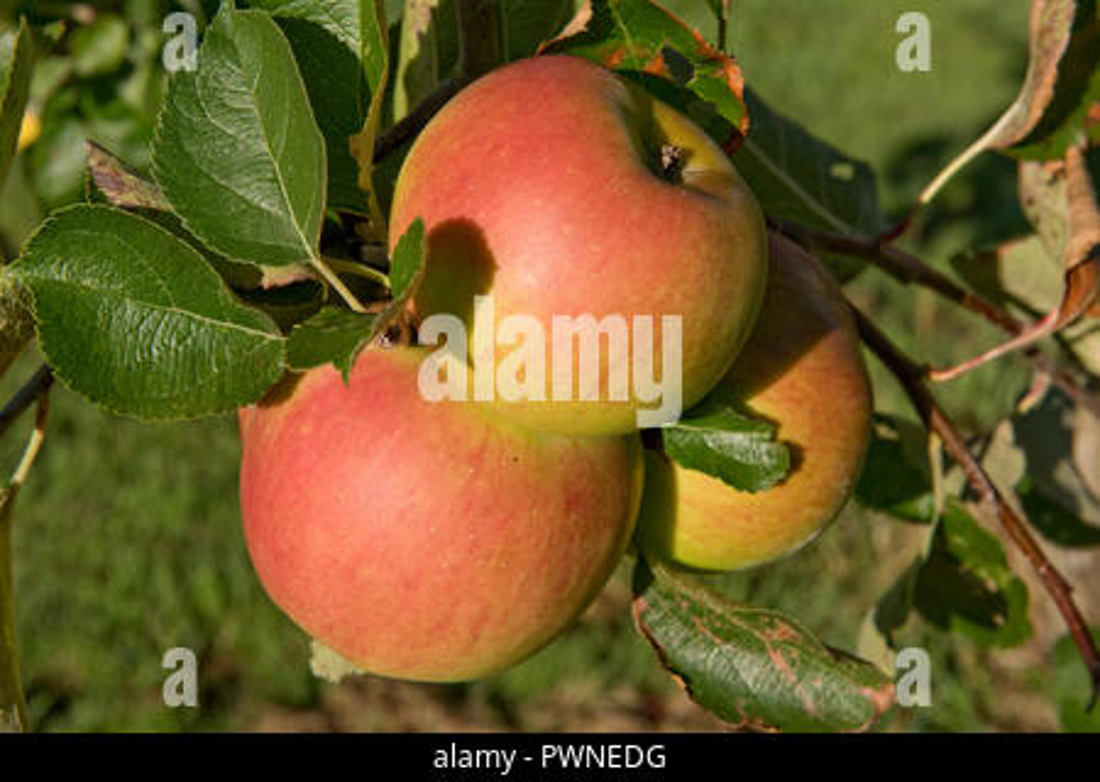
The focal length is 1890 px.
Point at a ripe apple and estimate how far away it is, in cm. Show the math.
Pixel: (426, 519)
Edges: (240, 475), (612, 568)
Size in the image = √((612 − 240)² + (568 − 475)²) = 383 px
True size ≈ 7.4 cm
Depth = focal length × true size ÷ size in the image = 1890 × 7.4 ÷ 383 = 36.5 cm
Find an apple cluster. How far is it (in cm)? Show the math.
Pixel: (548, 472)
Edges: (319, 639), (739, 179)
Size in the image = √((739 − 319)² + (639 − 179)²) = 623 px
True size ≈ 12.0 cm
Depth = focal length × true size ÷ size in the image = 1890 × 12.0 ÷ 623 = 36.4 cm
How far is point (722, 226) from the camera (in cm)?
34.7
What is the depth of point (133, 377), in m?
0.35
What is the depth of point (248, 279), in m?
0.38
